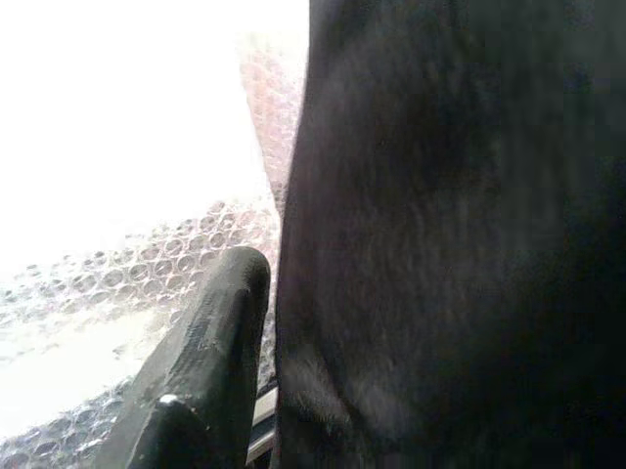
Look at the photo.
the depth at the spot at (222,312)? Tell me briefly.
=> The camera sees the spot at (222,312) at a depth of 7.1 cm.
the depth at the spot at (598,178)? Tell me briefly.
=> The camera sees the spot at (598,178) at a depth of 5.1 cm.
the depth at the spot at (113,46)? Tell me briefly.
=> The camera sees the spot at (113,46) at a depth of 15.2 cm.
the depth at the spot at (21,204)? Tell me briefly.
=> The camera sees the spot at (21,204) at a depth of 13.8 cm.
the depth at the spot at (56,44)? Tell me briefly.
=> The camera sees the spot at (56,44) at a depth of 14.0 cm.
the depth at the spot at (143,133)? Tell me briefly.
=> The camera sees the spot at (143,133) at a depth of 15.7 cm.
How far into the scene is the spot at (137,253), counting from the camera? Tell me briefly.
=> The spot at (137,253) is at a depth of 16.1 cm.
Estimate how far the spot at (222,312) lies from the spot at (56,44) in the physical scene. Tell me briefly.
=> The distance separating the spot at (56,44) and the spot at (222,312) is roughly 13.0 cm.
